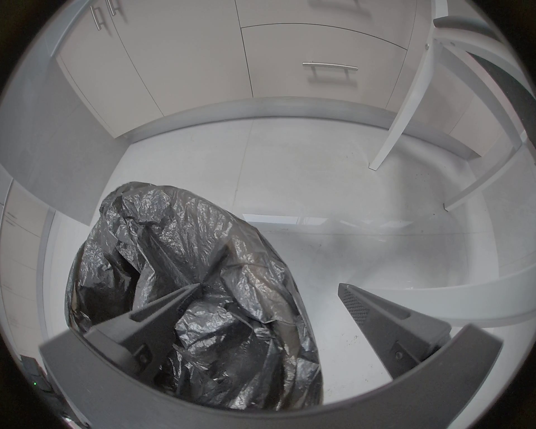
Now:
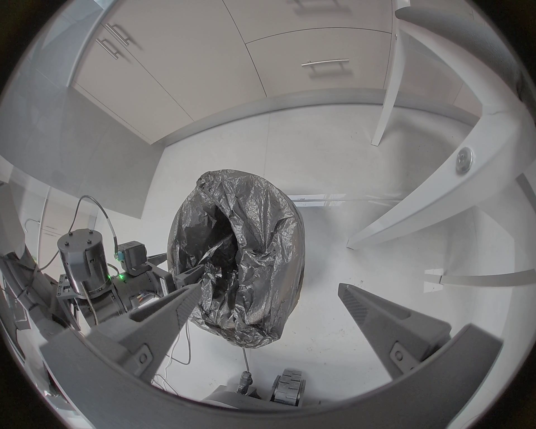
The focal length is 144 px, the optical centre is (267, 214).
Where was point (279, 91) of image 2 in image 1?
[269, 93]
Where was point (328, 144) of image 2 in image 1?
[319, 162]
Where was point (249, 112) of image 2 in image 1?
[230, 115]
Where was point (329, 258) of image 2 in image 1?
[317, 311]
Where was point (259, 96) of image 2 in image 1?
[244, 96]
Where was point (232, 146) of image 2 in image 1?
[202, 151]
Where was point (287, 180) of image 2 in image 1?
[266, 202]
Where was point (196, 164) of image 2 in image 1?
[157, 168]
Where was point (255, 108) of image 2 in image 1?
[237, 111]
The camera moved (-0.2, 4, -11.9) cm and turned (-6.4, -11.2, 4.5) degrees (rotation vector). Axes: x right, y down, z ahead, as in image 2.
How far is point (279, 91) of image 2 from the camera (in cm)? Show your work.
In image 1: (269, 93)
Lens distortion: too large to triangulate
Depth by eye ~ 44.8 cm
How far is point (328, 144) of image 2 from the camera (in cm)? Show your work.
In image 1: (319, 162)
Lens distortion: too large to triangulate
Depth by eye ~ 46.3 cm
